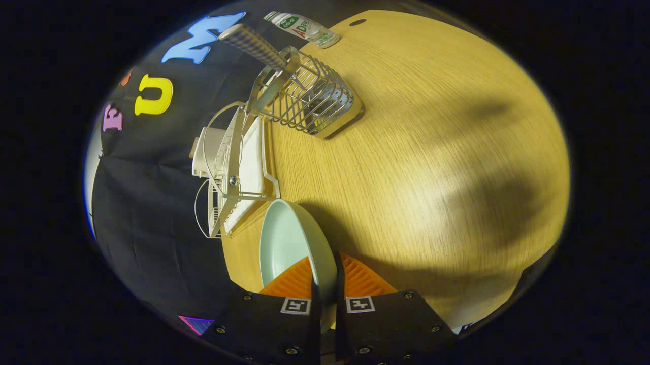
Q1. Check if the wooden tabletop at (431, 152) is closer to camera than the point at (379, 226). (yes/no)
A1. yes

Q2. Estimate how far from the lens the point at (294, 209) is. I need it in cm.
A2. approx. 14.1 cm

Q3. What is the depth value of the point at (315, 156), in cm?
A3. approx. 20.7 cm

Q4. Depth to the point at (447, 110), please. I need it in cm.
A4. approx. 9.8 cm

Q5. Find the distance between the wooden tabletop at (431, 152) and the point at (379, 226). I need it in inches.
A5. approx. 3.3 in

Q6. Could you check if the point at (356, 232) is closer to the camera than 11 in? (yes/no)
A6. yes

